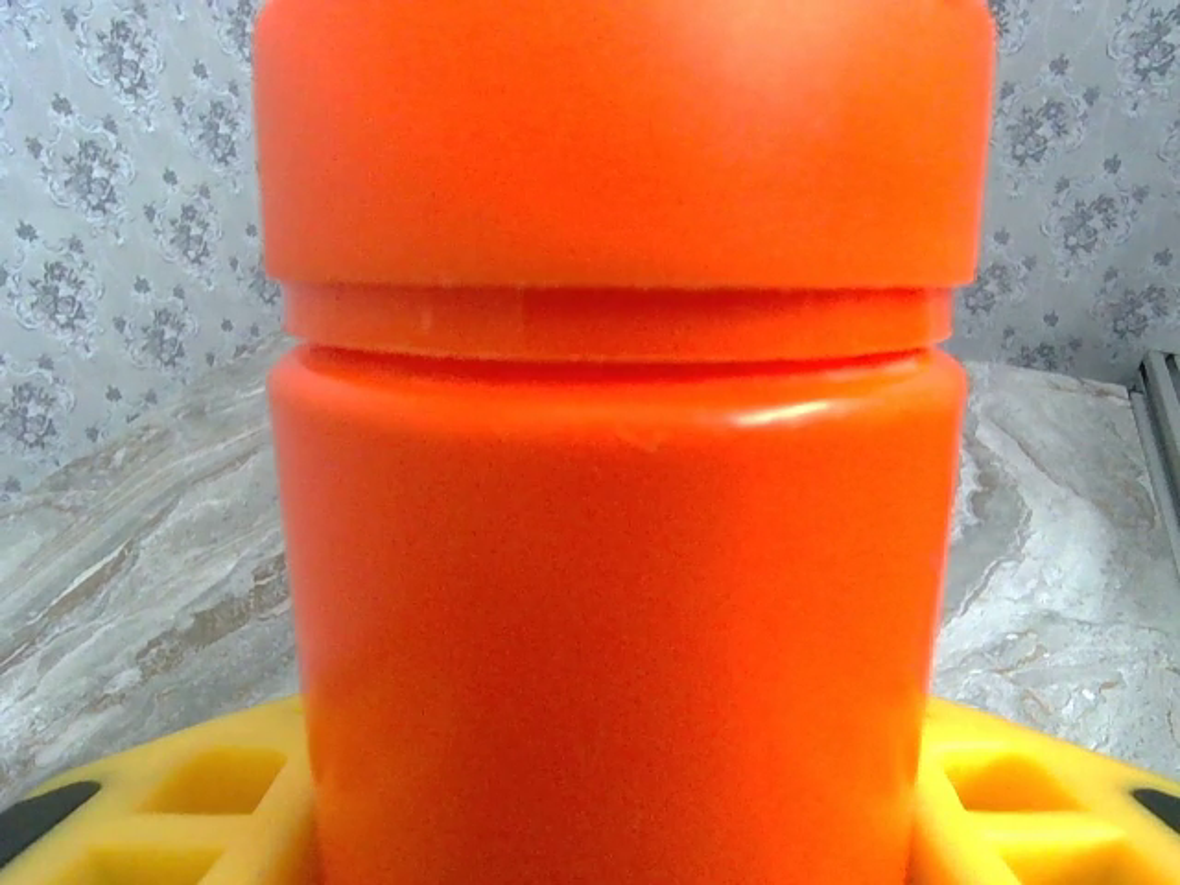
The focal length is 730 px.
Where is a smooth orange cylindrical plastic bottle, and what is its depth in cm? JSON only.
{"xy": [616, 401], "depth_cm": 4.2}
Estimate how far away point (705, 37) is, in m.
0.037
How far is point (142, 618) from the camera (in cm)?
40.2
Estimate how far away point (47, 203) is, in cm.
48.4
